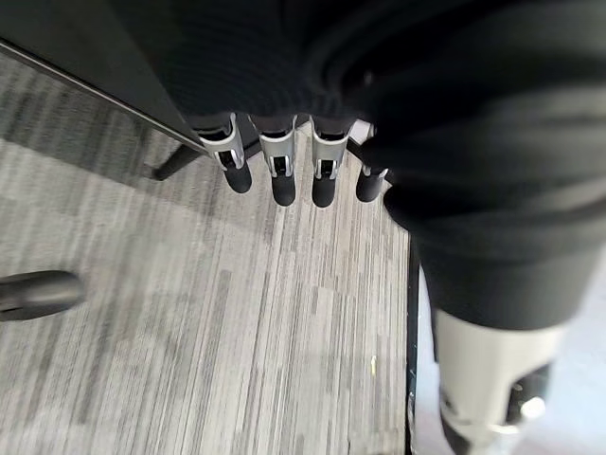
Say which is more distant from the camera: the spot at pixel [133, 45] or the spot at pixel [46, 126].
Answer:
The spot at pixel [46, 126]
Could you check which is nearer to the camera, the spot at pixel [336, 130] or the spot at pixel [307, 351]?
Answer:
The spot at pixel [336, 130]
If you stretched a string from the spot at pixel [133, 45] straight to the spot at pixel [307, 351], how long would it be (cm)?
Answer:
75.7 centimeters
Does the spot at pixel [75, 365] lie farther from the camera than the spot at pixel [148, 138]? True or false?
Answer:
False
i need the depth for the spot at pixel [154, 241]
(Unit: cm)
Answer:
56.9 centimeters
